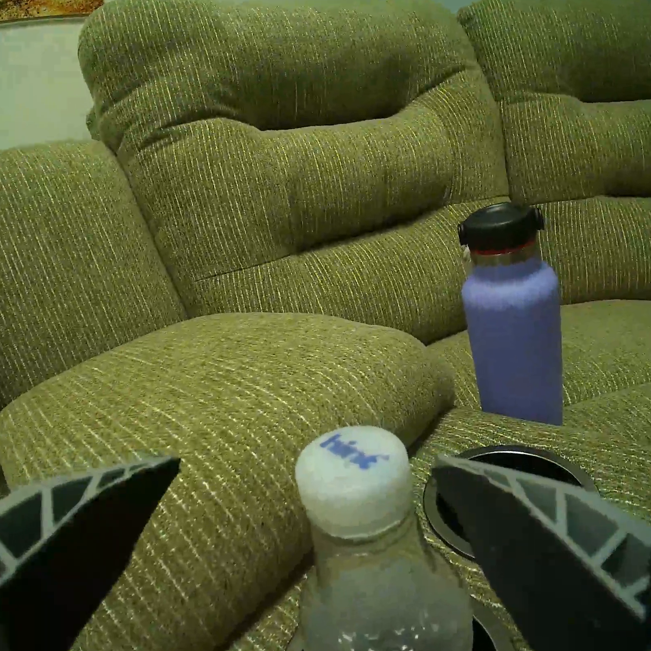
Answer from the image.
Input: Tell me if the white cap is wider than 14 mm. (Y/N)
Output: Y
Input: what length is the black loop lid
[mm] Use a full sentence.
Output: In the real world, the longest dimension of the black loop lid is about 57 mm.
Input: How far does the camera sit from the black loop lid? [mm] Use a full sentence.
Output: From the viewpoint of this photo, the black loop lid is 255 mm away.
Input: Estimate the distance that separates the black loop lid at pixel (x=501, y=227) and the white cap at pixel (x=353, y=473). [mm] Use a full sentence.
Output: The black loop lid at pixel (x=501, y=227) and the white cap at pixel (x=353, y=473) are 222 mm apart.
